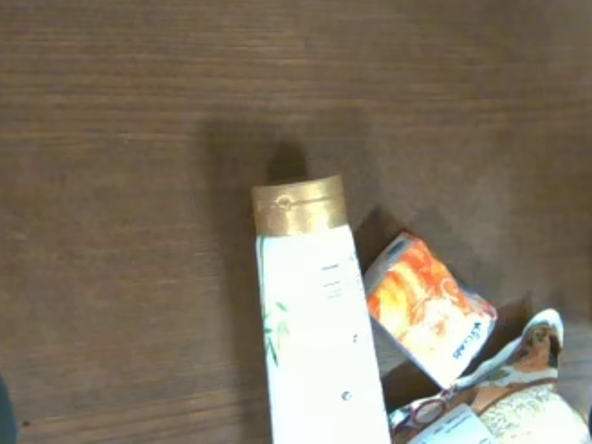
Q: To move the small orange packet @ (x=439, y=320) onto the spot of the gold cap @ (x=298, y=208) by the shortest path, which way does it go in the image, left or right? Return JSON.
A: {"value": "left"}
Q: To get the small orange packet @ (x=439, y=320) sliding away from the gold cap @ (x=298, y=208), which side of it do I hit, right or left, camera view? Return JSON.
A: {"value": "left"}
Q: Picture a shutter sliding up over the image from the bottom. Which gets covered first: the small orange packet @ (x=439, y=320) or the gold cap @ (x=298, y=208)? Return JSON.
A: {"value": "the small orange packet"}
